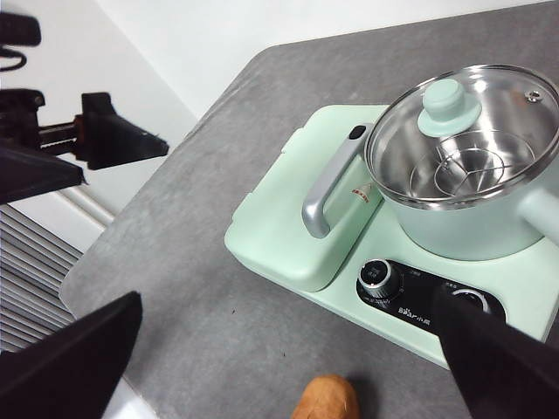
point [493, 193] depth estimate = 28.6 centimetres.
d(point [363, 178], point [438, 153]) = 9.5 centimetres.
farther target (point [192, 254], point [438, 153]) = Point [192, 254].
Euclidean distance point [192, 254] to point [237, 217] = 19.0 centimetres.
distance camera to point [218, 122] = 92.0 centimetres.
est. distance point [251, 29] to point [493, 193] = 88.2 centimetres.
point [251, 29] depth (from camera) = 100.7 centimetres.
